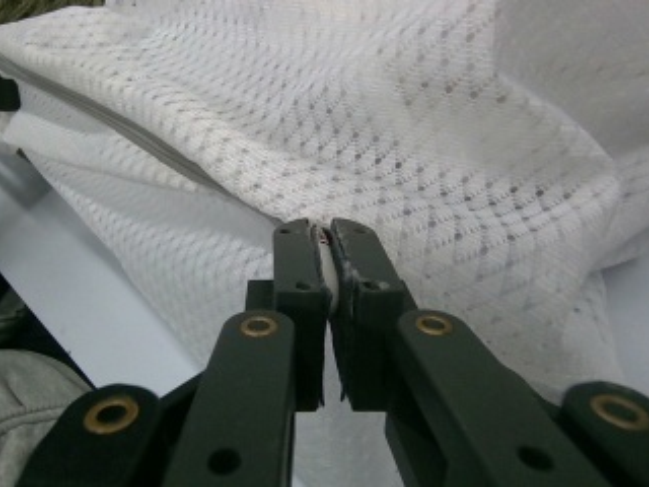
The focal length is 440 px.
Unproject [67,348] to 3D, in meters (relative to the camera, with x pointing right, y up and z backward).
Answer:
(-0.172, -0.070, -0.283)

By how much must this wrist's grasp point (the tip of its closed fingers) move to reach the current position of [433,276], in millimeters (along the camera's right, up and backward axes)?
(28, -3, -9)

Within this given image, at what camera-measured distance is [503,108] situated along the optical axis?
140 millimetres

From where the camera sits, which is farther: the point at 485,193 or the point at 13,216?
the point at 13,216

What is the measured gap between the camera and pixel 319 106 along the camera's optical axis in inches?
6.04

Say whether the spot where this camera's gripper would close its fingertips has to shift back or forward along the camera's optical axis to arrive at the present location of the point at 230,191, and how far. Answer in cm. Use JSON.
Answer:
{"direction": "forward", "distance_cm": 3.3}

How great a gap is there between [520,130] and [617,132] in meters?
0.043

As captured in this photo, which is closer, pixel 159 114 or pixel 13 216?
pixel 159 114

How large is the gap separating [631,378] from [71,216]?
1.246 ft

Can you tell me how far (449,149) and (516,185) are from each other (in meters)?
0.024

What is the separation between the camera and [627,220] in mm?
159

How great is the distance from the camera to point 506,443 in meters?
0.051

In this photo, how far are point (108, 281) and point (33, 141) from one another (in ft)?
0.399

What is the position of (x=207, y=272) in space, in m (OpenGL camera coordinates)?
(-0.044, -0.011, -0.163)

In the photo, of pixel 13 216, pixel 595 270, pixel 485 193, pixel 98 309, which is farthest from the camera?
pixel 13 216

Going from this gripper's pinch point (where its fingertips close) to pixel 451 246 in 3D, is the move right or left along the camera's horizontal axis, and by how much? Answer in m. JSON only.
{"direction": "right", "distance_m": 0.032}

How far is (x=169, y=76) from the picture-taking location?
0.570ft

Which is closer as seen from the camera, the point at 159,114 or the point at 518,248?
the point at 518,248

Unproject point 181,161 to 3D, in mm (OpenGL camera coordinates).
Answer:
(-55, 31, -165)

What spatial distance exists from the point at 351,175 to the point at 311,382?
0.079 meters

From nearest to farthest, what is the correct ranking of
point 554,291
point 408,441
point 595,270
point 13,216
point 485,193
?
point 408,441
point 554,291
point 485,193
point 595,270
point 13,216

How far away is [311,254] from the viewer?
9.3 cm

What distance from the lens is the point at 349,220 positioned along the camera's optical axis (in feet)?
0.376

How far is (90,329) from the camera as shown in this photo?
28.3 centimetres

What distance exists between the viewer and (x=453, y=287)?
121mm

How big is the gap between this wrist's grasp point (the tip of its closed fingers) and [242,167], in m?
0.051

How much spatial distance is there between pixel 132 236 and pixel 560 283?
0.510ft
